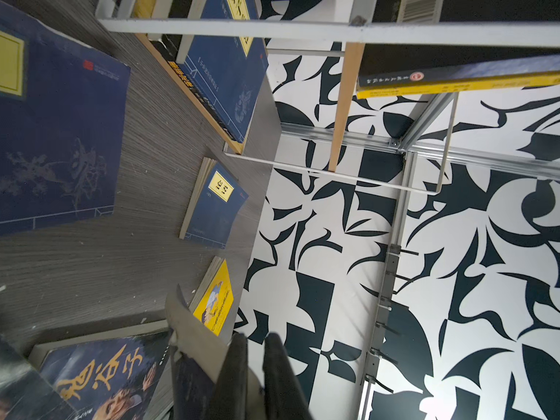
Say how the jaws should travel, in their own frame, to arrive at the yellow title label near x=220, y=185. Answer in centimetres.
Left: 5.6 cm, then down: 7.5 cm, then forward: 35.2 cm
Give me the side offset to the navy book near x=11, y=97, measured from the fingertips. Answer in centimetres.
Left: 14.6 cm
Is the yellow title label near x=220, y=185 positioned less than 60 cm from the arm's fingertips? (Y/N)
Y
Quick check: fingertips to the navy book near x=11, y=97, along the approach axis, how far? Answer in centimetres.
10.2 cm
